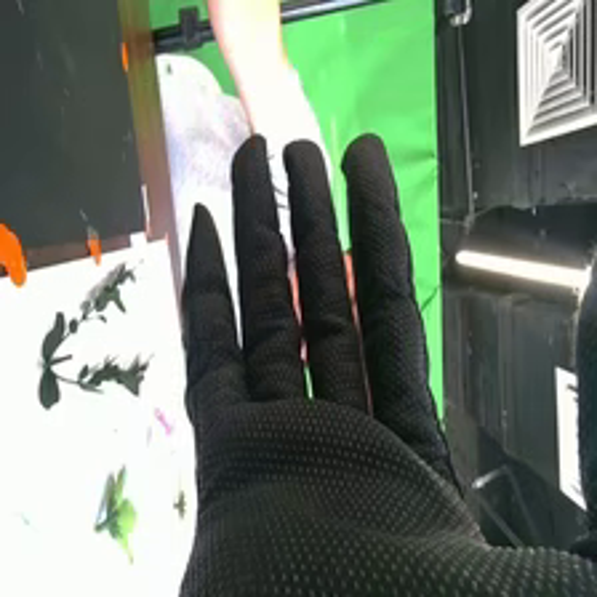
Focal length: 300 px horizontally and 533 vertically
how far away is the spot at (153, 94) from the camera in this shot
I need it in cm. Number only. 40.8
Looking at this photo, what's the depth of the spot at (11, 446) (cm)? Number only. 15.1
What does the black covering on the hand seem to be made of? Textured knit fabric
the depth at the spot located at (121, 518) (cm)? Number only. 21.1
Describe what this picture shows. A black-gloved hand is held open in front of a bright green backdrop, with plant sprigs on a white surface to the left and a dark wall with a lit light bar to the right.
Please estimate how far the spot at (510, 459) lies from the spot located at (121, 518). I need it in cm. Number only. 226.2
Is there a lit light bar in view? Yes, a bright light bar is on the right side.
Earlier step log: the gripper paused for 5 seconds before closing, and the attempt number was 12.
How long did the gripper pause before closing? The gripper paused for 5 seconds.
